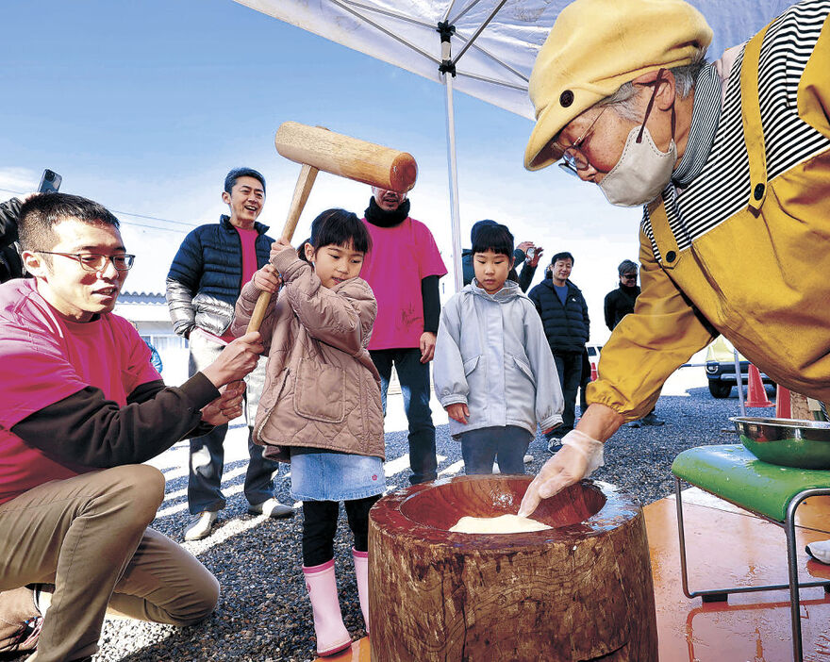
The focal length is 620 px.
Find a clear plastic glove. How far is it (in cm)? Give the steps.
Pixel: (563, 470)
Edge pixels: (519, 511), (595, 439)
Apparent size = √((595 − 519)² + (511 − 439)²) = 105 px
True size ≈ 16.7 cm
Depth = focal length × true size / apparent size = 620 × 16.7 / 105 = 98.6 cm
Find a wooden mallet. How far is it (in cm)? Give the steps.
Pixel: (336, 163)
Edge pixels: (247, 329), (372, 142)
Apparent size = √((372 − 247)² + (329 − 142)²) = 225 px
True size ≈ 47.8 cm
Depth = focal length × true size / apparent size = 620 × 47.8 / 225 = 131.7 cm
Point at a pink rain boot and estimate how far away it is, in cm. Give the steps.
Pixel: (362, 582)
Edge pixels: (359, 552), (367, 634)
Apparent size = √((367 − 359)² + (634 − 552)²) = 82 px
True size ≈ 19.9 cm
Depth = focal length × true size / apparent size = 620 × 19.9 / 82 = 150.5 cm
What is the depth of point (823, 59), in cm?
77.4
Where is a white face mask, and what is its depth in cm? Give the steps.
Pixel: (639, 171)
Edge pixels: (612, 204), (672, 139)
Apparent size = √((672 − 612)² + (204 − 139)²) = 88 px
True size ≈ 14.4 cm
Depth = focal length × true size / apparent size = 620 × 14.4 / 88 = 101.5 cm
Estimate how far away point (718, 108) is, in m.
0.96
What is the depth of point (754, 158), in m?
0.89
